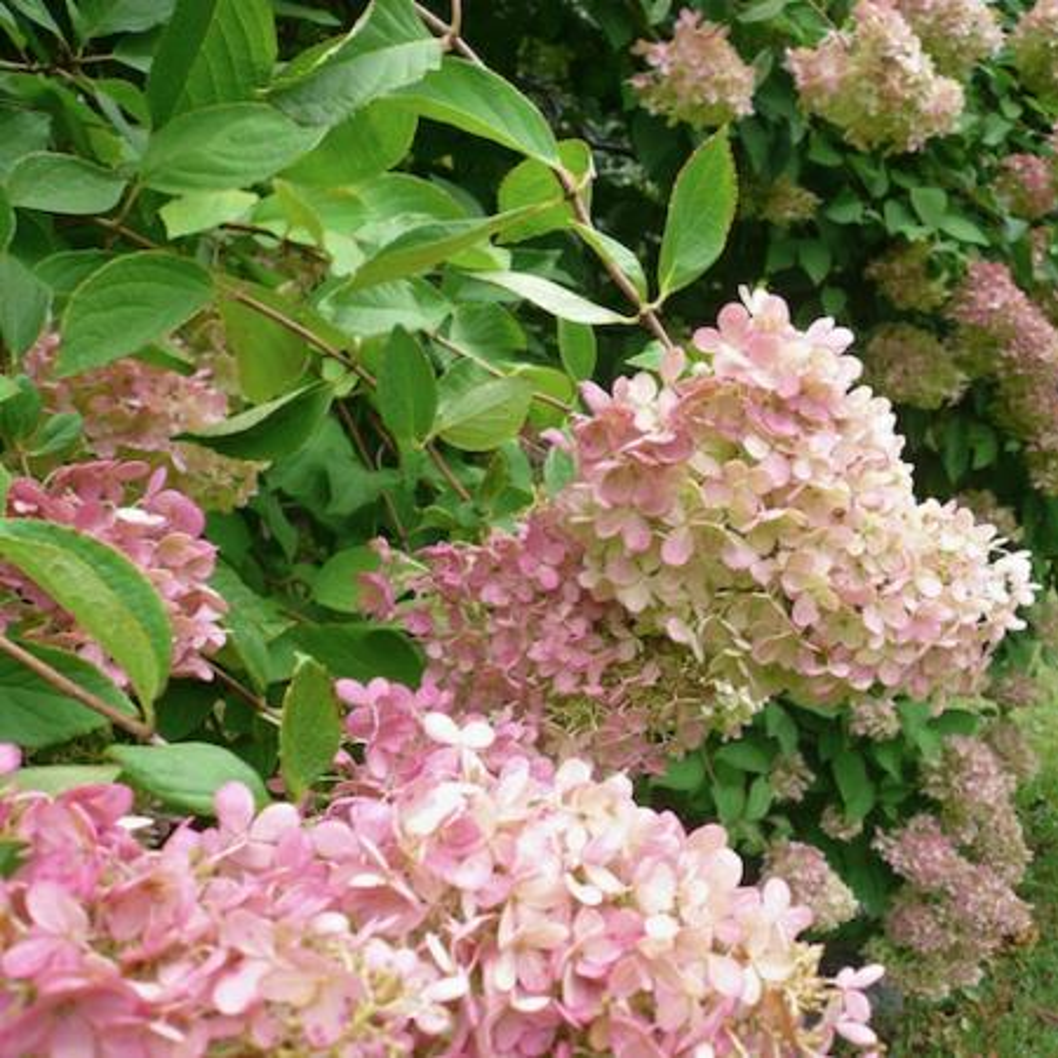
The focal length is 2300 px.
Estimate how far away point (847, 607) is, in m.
1.06
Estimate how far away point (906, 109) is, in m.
1.99
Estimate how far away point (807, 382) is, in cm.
104.7
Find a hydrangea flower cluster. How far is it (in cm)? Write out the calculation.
Pixel: (720, 558)
Edge pixels: (410, 628), (965, 511)
Span in pixels = sqrt((965 - 410)^2 + (628 - 511)^2) = 567 px
True span: about 26.2 cm
Distance = focal length * true span / span in pixels = 2300 * 26.2 / 567 = 106.3 cm
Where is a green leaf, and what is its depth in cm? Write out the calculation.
Pixel: (433, 248)
Edge pixels: (344, 288), (548, 205)
Span in pixels = sqrt((548 - 344)^2 + (288 - 205)^2) = 220 px
True span: about 9.1 cm
Distance = focal length * true span / span in pixels = 2300 * 9.1 / 220 = 95.1 cm
